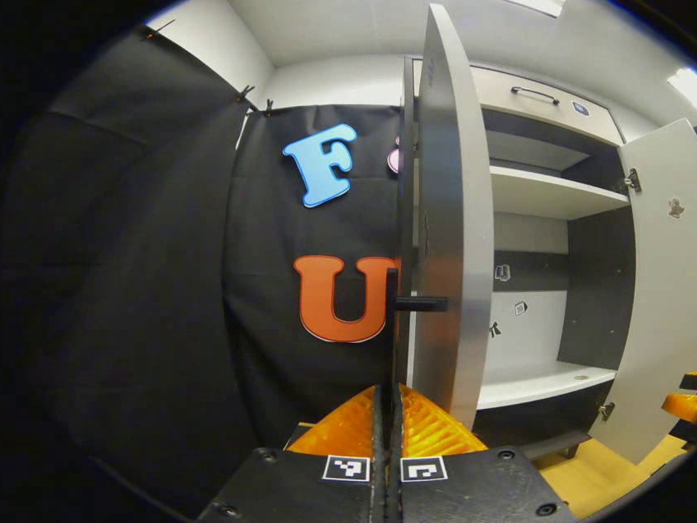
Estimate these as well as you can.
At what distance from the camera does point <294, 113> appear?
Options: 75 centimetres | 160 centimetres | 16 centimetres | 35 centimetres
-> 75 centimetres
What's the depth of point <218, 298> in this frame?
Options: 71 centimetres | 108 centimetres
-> 71 centimetres
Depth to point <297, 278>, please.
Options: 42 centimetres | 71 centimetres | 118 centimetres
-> 71 centimetres
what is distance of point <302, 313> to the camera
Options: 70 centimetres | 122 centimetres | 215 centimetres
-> 70 centimetres
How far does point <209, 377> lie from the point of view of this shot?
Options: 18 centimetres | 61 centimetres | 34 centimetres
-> 61 centimetres
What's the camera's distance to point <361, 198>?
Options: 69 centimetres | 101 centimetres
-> 69 centimetres
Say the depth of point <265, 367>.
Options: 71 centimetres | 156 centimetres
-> 71 centimetres
